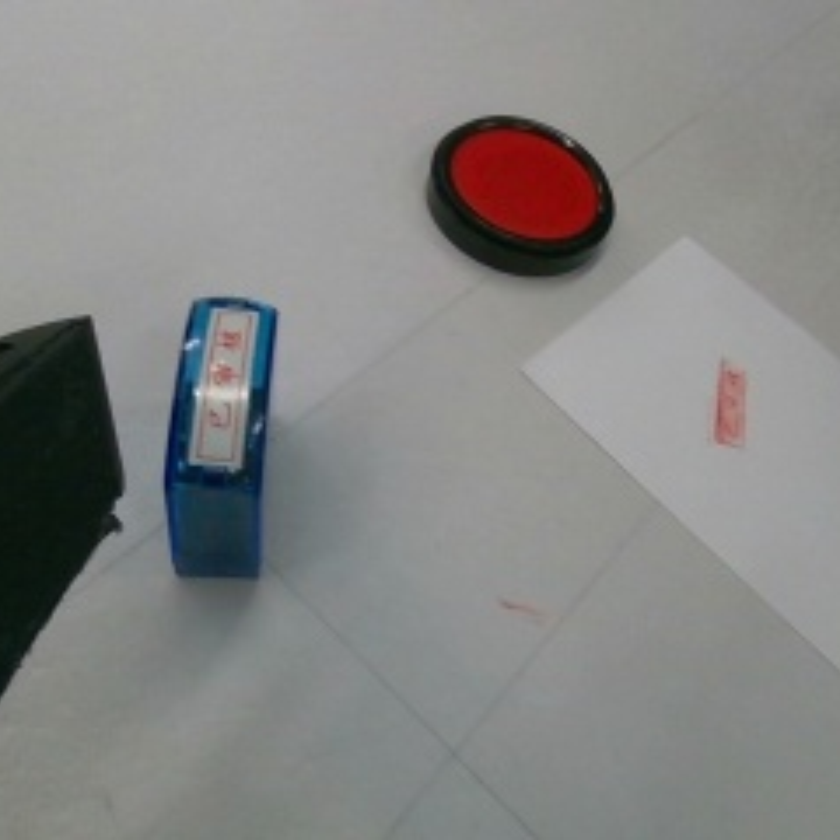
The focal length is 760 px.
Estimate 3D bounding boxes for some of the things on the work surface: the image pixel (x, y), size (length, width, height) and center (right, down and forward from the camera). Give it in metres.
- blue stamp: [215, 460]; [0.048, 0.019, 0.055]; [-0.046, 0.007, 0.180] m

